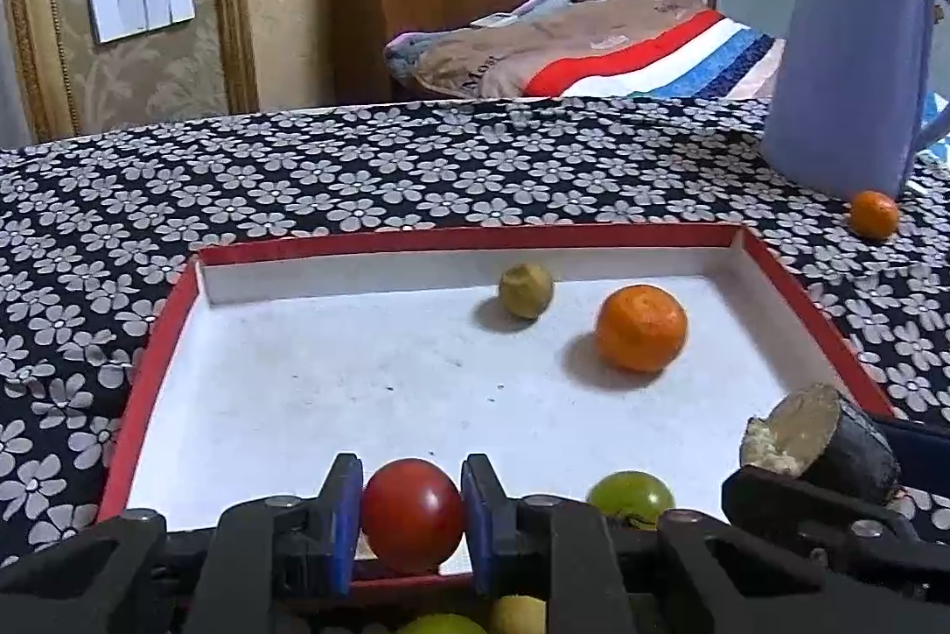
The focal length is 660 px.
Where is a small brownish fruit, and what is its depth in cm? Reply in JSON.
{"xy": [524, 292], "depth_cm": 32.3}
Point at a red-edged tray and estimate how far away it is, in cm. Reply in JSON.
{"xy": [146, 397], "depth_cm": 25.8}
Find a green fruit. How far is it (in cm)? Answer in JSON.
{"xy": [629, 495], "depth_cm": 21.2}
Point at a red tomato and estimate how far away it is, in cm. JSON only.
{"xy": [411, 512], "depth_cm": 13.4}
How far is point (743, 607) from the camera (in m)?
0.064
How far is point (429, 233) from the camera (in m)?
0.344
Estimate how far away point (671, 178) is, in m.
0.501
